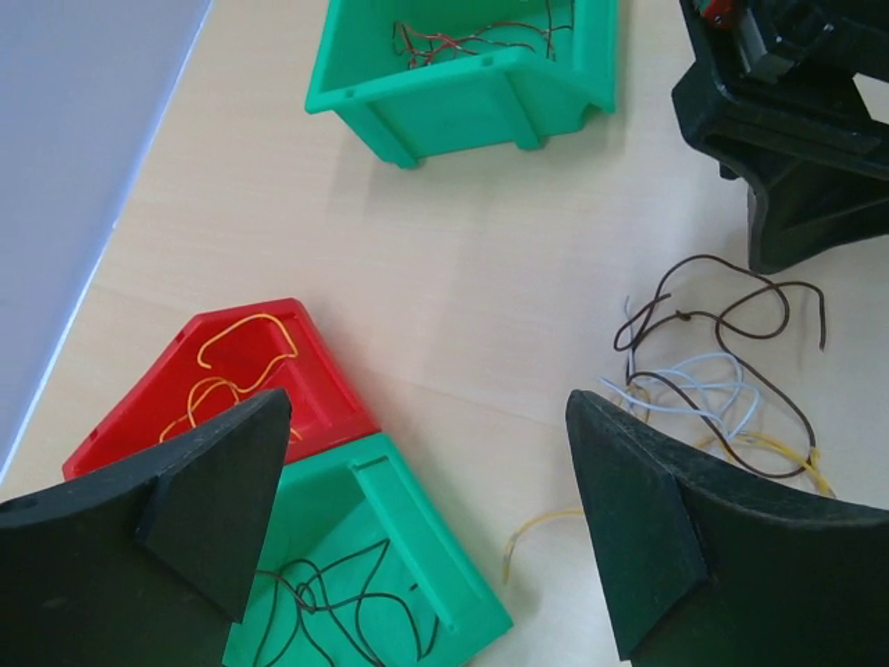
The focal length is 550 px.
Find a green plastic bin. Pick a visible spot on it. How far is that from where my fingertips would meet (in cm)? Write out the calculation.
Where the fingertips would meet: at (427, 400), depth ≈ 14.9 cm
Green plastic bin: at (522, 96), depth ≈ 30.4 cm
Ahead = object depth − fingertip depth = 30.4 − 14.9 = 15.5 cm
Right of the fingertips ≈ 4.8 cm
Down from the fingertips ≈ -15.4 cm
Distance = √(ahead² + right² + down²) = √(15.5² + 4.8² + (-15.4)²) = 22.4 cm
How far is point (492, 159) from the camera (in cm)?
36.0
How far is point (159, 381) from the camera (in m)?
0.334
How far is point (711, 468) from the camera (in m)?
0.088
